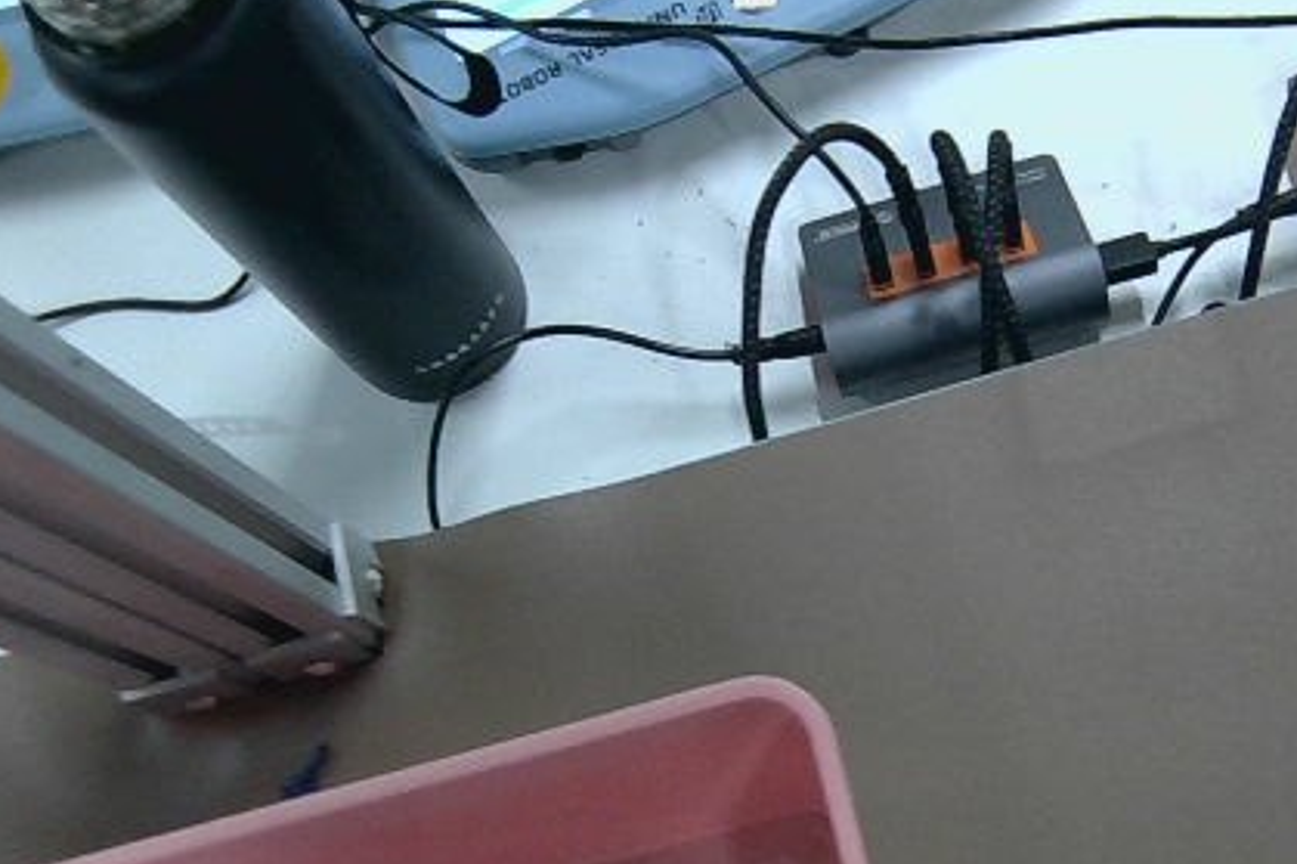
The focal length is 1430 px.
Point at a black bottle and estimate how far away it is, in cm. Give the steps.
Location: (193, 26)
Endpoints: (143, 171), (360, 33)
Size in the image = sqrt((360 - 143)^2 + (171 - 33)^2) = 257 px
Actual size: about 6.9 cm
Distance = focal length * actual size / size in the image = 1430 * 6.9 / 257 = 38.4 cm
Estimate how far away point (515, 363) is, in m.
0.520
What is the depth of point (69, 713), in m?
0.390
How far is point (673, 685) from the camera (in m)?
0.371
